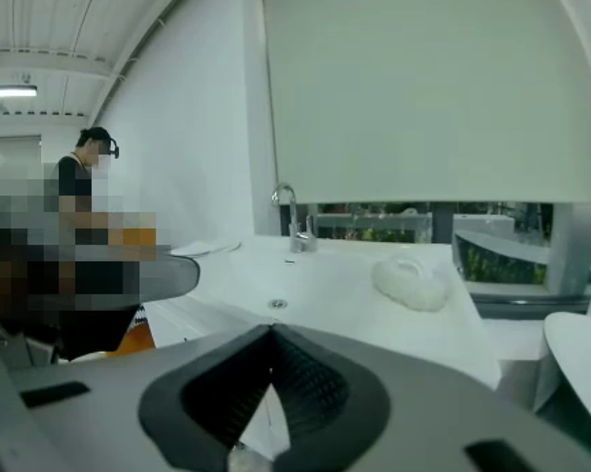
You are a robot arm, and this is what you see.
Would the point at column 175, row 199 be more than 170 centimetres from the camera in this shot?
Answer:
Nope
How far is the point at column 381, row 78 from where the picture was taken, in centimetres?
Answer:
~66.9 centimetres
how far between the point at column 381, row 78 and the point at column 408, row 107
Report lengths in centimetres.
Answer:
~16.5 centimetres
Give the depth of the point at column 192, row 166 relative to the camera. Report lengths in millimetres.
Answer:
~1073 millimetres
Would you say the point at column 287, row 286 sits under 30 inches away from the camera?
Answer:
Yep
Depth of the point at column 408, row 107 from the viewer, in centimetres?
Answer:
~65.6 centimetres
